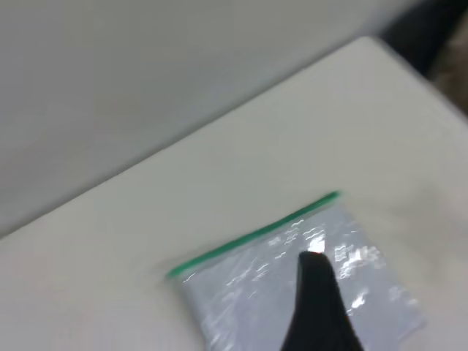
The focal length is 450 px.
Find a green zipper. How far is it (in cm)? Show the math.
Pixel: (332, 197)
Endpoints: (166, 276), (339, 193)
Span in pixels = √((339 - 166)² + (276 - 193)²) = 192 px
Actual span ≈ 27.7 cm
Distance = focal length · actual span / span in pixels = 450 · 27.7 / 192 = 64.9 cm
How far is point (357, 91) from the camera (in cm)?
76.0
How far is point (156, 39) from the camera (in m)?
0.511
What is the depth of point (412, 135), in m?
0.713
